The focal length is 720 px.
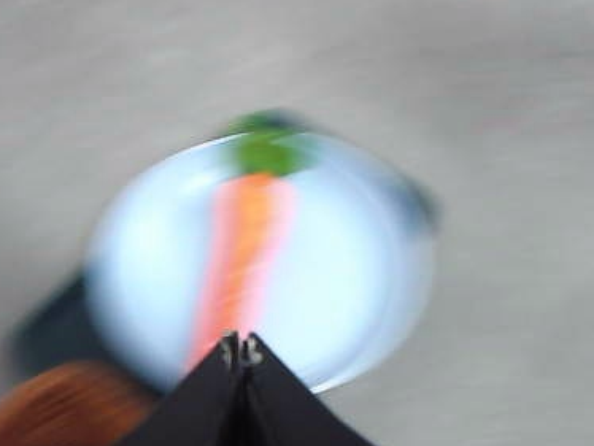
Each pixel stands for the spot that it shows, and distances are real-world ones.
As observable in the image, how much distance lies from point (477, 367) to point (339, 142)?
0.193m

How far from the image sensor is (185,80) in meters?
0.589

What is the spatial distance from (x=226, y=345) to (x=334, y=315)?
344mm

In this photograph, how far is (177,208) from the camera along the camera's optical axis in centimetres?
50.9

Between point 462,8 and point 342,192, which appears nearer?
point 342,192

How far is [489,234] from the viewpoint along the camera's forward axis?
1.652ft

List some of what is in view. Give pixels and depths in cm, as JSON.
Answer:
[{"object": "plate", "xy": [356, 291], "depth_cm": 47.3}]

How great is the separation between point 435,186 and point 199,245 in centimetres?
17.4

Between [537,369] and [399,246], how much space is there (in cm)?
11.3

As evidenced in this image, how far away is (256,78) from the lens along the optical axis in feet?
1.929

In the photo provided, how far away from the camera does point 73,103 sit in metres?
0.578

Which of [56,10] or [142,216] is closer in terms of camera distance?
[142,216]

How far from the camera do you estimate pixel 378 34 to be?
0.613m

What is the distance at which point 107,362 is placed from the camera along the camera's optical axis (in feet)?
1.481

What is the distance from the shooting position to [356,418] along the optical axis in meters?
0.434

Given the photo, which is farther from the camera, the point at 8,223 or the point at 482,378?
the point at 8,223

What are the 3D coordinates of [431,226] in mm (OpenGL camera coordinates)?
(92, -2, -507)

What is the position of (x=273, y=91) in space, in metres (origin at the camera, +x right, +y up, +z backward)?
(-0.019, 0.106, -0.579)
